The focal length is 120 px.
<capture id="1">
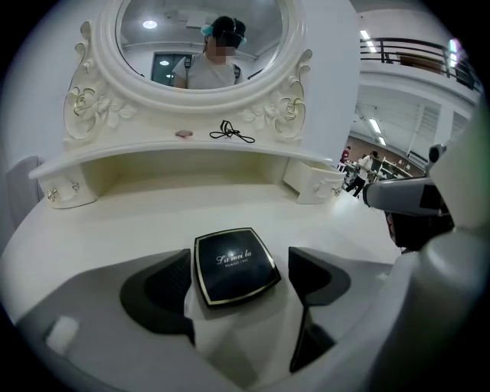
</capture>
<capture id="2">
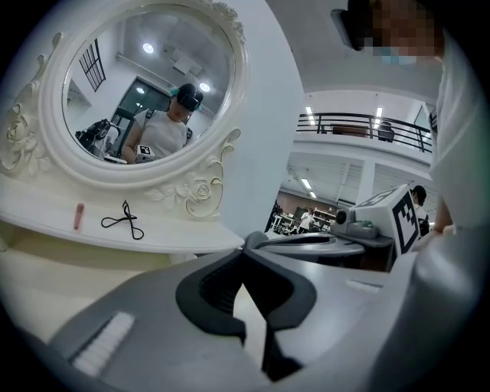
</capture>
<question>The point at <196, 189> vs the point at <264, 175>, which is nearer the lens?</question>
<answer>The point at <196, 189></answer>
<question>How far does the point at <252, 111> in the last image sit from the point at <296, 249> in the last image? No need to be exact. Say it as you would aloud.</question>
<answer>Fifty-two centimetres</answer>
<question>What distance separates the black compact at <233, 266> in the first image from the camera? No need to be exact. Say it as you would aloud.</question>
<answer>Nine centimetres</answer>
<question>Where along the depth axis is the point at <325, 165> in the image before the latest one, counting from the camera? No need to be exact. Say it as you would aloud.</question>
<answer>Twenty-eight centimetres</answer>
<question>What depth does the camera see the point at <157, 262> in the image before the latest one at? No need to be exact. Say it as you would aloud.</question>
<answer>Six centimetres</answer>
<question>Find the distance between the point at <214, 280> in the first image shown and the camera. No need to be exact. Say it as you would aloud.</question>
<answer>Eight centimetres</answer>
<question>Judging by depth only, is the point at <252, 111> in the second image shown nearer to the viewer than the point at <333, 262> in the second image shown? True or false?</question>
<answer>False</answer>
